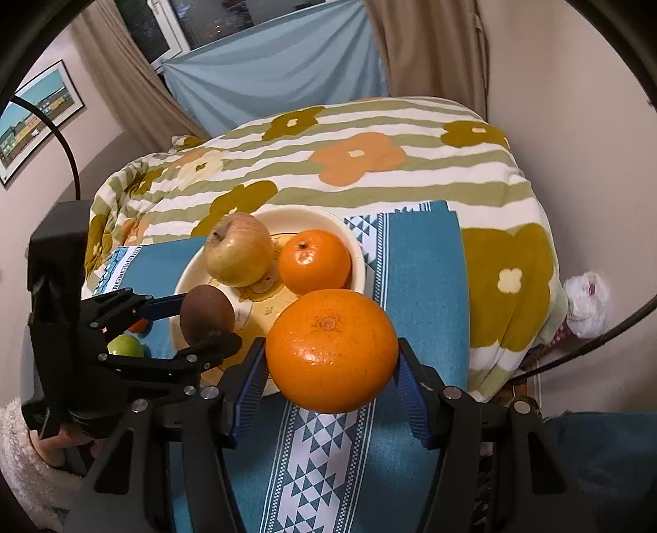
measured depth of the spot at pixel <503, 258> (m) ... 0.374
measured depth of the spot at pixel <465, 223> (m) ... 0.442
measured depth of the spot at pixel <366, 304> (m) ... 0.103
